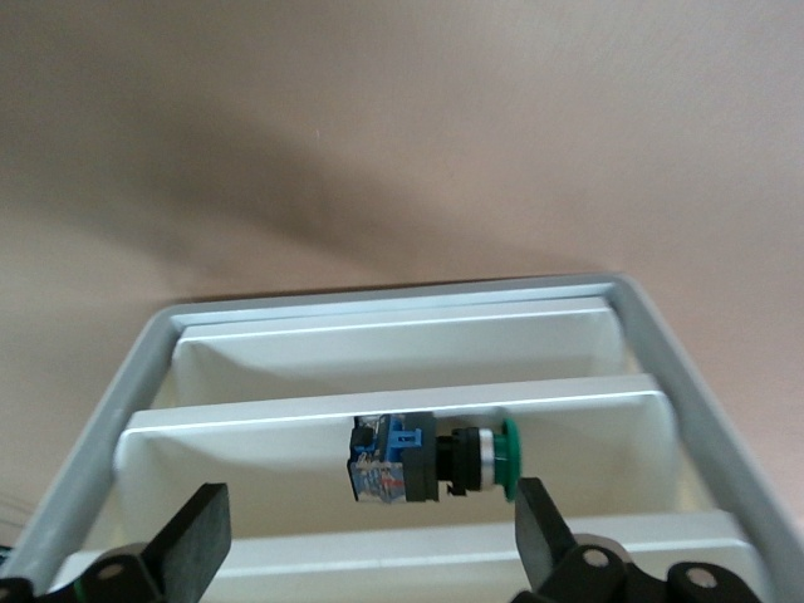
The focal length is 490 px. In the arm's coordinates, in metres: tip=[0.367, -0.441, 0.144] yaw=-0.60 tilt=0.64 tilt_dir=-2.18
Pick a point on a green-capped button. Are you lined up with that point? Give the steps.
Green-capped button: at (435, 459)
Spot straight below the gripper: (385, 245)
Offset right in the image ≈ 0.023 m
Offset up in the image ≈ -0.040 m
Image right, in the arm's axes = (cos(yaw), sin(yaw)) = (cos(-0.60), sin(-0.60)) = (0.825, -0.565)
Image up, in the arm's axes = (-sin(yaw), cos(yaw)) = (0.565, 0.825)
Move = offset right * image right + offset up * image up = 0.023 * (0.825, -0.565) + (-0.040) * (0.565, 0.825) = (-0.004, -0.046) m
New position = tip + move = (0.367, -0.441) + (-0.004, -0.046) = (0.363, -0.487) m
Distance to move = sqrt((-0.004)^2 + (-0.046)^2) = 0.046 m
Lined up (within 0.02 m)? 0.046 >= 0.02, so no
